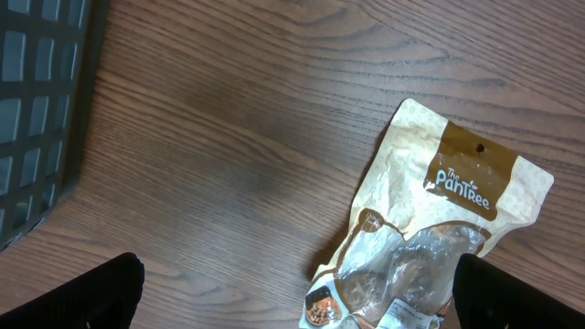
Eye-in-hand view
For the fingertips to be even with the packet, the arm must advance 14 cm.
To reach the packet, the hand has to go right.
